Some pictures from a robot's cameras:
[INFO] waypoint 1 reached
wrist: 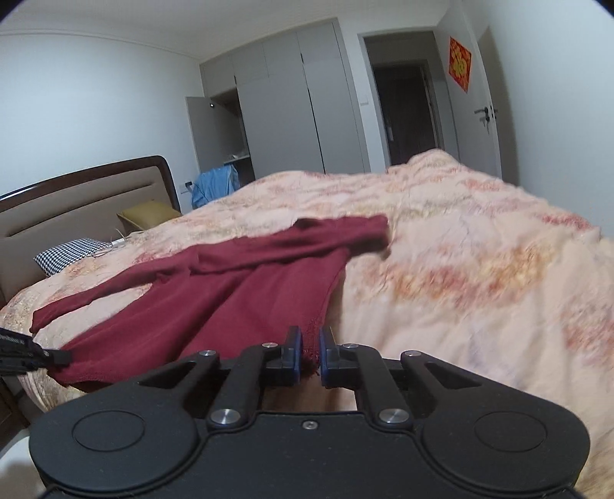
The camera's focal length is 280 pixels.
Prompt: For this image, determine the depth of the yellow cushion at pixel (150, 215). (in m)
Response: 1.79

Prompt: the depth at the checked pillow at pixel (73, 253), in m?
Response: 1.08

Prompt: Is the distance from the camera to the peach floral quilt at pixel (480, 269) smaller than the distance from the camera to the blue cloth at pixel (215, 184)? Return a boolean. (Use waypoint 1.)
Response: True

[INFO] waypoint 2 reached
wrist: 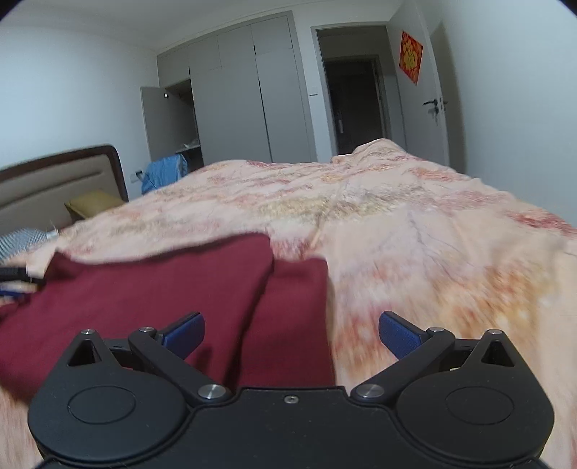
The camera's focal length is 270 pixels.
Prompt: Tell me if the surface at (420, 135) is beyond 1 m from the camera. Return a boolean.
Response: True

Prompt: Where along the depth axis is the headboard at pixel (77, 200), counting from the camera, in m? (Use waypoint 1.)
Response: 1.40

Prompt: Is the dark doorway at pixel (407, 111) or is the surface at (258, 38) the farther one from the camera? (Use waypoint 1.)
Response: dark doorway at pixel (407, 111)

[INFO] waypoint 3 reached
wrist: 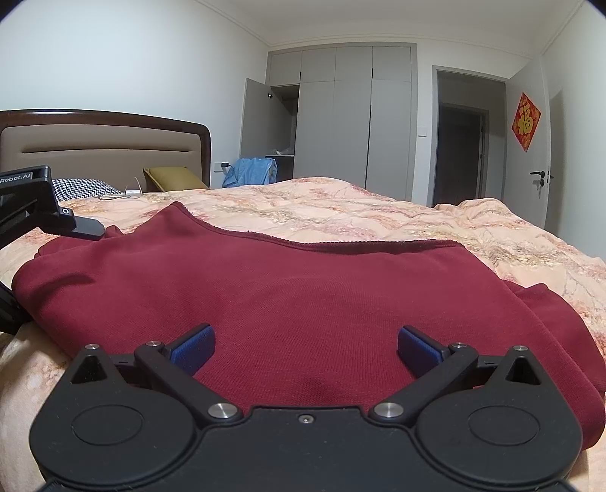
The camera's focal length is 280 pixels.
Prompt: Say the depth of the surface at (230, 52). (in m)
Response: 2.33

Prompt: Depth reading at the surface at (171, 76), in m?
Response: 1.82

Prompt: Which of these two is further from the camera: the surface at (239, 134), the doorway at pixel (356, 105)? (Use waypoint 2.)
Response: doorway at pixel (356, 105)

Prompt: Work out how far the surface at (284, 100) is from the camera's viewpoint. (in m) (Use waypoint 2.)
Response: 2.56

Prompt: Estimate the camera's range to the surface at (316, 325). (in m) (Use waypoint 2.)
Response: 0.17

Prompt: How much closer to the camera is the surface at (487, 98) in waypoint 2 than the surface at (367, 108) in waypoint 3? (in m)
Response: 1.22

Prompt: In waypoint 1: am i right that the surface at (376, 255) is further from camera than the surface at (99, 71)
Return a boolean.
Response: False

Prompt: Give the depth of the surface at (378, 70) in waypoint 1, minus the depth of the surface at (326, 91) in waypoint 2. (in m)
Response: 1.07

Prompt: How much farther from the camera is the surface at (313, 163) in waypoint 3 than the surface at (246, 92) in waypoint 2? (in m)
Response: 0.39

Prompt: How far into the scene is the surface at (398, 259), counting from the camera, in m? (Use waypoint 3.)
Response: 0.29

